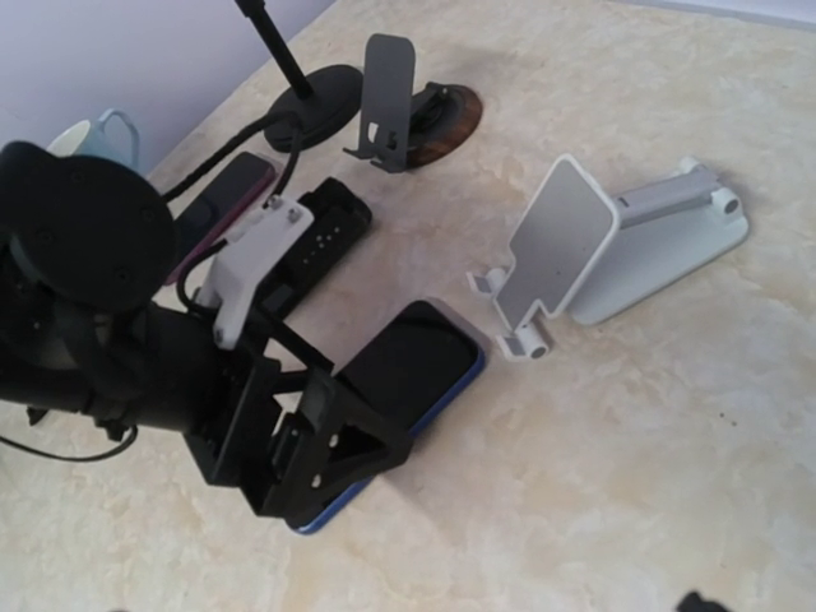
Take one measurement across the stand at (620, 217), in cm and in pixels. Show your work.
True span ≈ 14.7 cm
Endpoints: (482, 294), (708, 169)
Apparent span = sqrt((708 - 482)^2 + (294 - 169)^2) = 258 px
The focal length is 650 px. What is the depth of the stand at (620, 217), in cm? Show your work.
Depth = focal length * true span / apparent span = 650 * 14.7 / 258 = 37.0 cm
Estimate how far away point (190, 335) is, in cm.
28.1
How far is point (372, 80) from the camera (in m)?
0.493
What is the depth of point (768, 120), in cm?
36.6
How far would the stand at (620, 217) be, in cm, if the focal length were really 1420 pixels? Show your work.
Depth = focal length * true span / apparent span = 1420 * 14.7 / 258 = 80.9 cm
